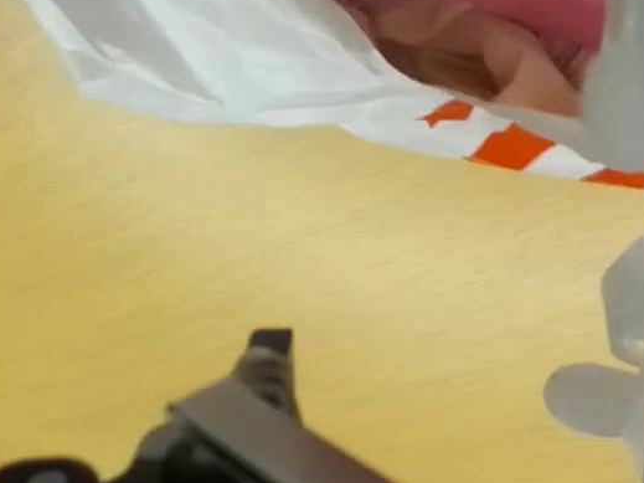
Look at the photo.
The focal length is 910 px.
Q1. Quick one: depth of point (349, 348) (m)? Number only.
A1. 0.584

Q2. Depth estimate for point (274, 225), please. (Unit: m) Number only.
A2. 0.530

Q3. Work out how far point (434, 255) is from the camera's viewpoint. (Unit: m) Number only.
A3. 0.516

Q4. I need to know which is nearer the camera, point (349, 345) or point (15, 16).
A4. point (15, 16)

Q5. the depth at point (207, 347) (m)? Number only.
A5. 0.619

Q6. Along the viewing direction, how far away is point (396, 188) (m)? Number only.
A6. 0.495

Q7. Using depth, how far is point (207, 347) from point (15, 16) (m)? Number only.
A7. 0.247

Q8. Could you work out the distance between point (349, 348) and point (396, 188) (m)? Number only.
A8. 0.134

